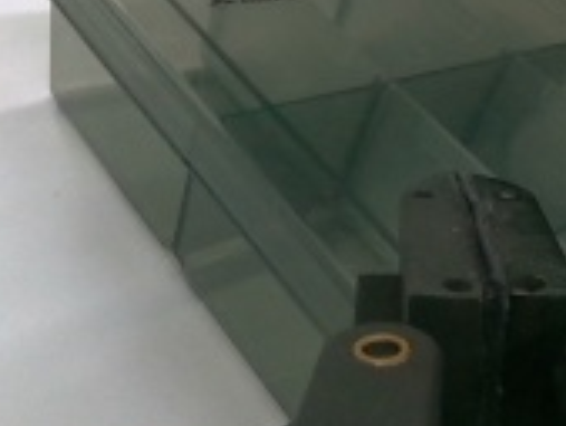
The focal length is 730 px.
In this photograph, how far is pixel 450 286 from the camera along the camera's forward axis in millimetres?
84

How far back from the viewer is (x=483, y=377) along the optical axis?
80 millimetres

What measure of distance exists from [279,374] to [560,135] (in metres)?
0.094

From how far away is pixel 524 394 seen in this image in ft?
0.262

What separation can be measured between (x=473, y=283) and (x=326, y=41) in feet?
0.317

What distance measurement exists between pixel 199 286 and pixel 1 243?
0.041 m

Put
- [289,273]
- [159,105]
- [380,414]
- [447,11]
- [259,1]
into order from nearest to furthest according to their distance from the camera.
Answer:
[380,414]
[289,273]
[159,105]
[259,1]
[447,11]

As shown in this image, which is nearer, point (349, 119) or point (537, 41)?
point (349, 119)

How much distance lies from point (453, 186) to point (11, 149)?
4.25 inches

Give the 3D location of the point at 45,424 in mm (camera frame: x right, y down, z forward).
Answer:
(-40, 37, 131)

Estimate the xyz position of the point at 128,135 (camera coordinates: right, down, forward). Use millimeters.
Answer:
(-32, -16, 160)

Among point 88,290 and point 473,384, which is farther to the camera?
point 88,290

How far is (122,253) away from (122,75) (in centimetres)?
3.8

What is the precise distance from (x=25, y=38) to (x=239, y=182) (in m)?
0.109

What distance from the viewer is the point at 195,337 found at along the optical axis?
15.0cm

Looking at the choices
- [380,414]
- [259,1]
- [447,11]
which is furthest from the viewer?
[447,11]

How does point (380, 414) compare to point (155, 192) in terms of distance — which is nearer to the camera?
point (380, 414)

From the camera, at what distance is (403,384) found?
6.8cm

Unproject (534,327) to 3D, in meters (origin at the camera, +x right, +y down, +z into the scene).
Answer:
(0.028, 0.013, 0.079)

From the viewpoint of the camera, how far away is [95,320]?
0.148 m

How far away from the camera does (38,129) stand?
18.2 centimetres

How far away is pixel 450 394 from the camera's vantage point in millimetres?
80

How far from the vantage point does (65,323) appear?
5.75 inches
